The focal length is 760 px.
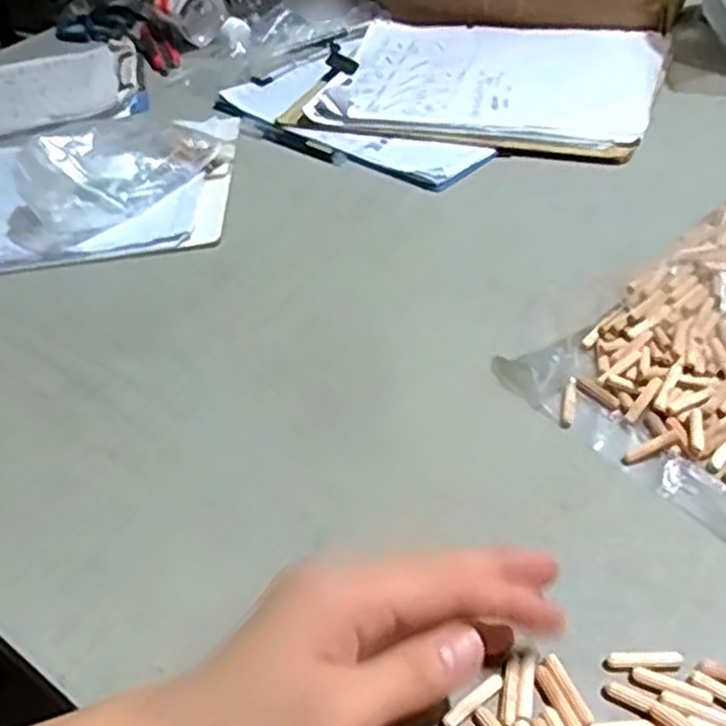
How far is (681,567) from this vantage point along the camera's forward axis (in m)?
0.345

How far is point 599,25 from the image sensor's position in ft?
2.622

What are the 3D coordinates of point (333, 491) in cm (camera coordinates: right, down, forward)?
(-1.5, 6.8, 40.1)

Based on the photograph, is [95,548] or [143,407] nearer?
[95,548]

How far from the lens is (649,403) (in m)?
0.410

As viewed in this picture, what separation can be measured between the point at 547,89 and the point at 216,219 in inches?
13.08

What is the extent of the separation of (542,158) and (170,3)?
1.750ft

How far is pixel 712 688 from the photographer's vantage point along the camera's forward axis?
30.0 cm

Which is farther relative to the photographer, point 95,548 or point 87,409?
point 87,409

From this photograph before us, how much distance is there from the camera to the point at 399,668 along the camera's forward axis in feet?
0.896

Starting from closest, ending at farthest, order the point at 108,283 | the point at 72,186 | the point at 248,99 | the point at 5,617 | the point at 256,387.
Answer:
the point at 5,617, the point at 256,387, the point at 108,283, the point at 72,186, the point at 248,99

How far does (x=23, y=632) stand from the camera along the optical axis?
360 millimetres

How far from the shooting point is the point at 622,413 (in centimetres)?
41.3

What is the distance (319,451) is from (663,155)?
39.9 centimetres

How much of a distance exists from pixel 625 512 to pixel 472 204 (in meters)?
0.302

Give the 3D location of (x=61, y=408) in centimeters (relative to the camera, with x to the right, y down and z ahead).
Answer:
(-18.9, 2.9, 47.7)

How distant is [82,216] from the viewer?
608 millimetres

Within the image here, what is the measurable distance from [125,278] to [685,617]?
434 millimetres

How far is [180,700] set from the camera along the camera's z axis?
0.266m

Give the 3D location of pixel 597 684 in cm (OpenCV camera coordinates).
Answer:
(9.5, 13.0, 30.7)

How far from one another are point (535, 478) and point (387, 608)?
140mm

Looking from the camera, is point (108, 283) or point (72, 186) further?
point (72, 186)

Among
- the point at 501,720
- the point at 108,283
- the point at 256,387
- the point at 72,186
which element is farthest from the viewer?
the point at 72,186
